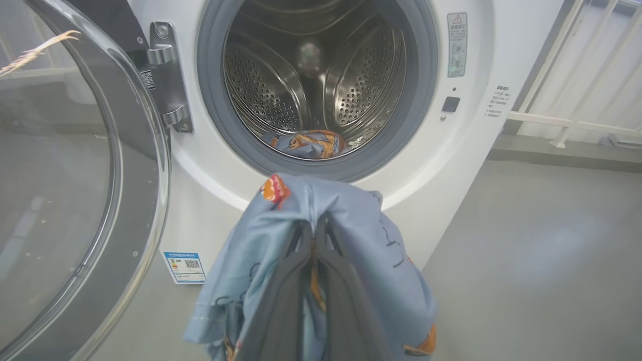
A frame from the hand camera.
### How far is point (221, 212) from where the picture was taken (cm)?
42.6 cm.

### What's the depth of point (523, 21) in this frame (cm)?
29.9 cm.

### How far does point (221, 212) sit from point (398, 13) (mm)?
403 mm.

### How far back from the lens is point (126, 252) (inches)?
8.8 in.

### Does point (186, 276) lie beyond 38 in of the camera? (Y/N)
N.

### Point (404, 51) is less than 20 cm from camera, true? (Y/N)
N.

